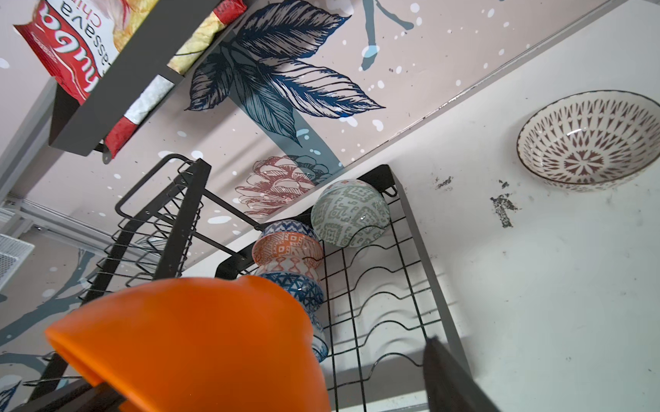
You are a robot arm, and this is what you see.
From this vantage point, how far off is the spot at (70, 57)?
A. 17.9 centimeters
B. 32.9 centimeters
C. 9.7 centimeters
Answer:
B
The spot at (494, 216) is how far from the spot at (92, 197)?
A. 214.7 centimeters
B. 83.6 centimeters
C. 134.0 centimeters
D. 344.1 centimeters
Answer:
B
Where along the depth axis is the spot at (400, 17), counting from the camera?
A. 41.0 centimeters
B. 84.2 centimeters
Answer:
A
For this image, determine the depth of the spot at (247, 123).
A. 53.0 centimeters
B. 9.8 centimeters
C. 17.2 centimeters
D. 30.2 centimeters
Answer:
A
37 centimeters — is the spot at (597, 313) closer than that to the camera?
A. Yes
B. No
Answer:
A
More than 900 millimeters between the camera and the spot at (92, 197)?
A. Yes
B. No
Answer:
B
